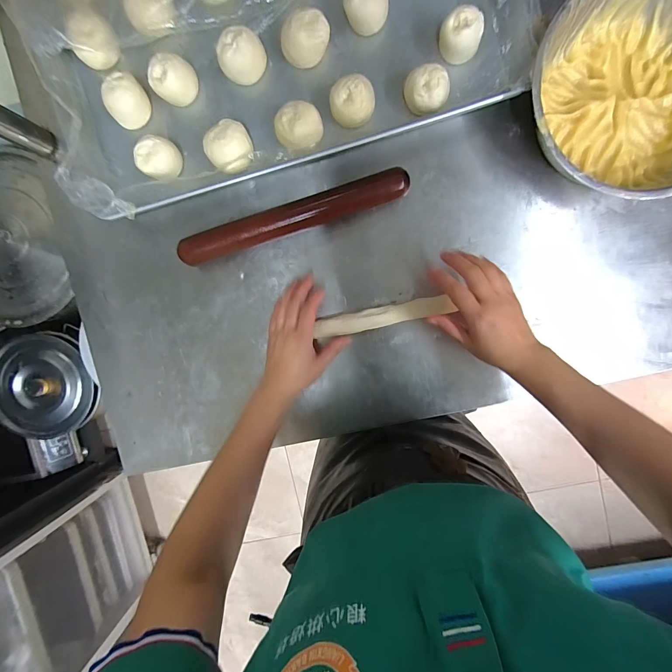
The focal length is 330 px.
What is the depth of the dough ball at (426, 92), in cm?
43.2
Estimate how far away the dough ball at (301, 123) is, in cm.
44.7
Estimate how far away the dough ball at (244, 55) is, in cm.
44.2
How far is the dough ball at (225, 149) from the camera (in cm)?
45.5
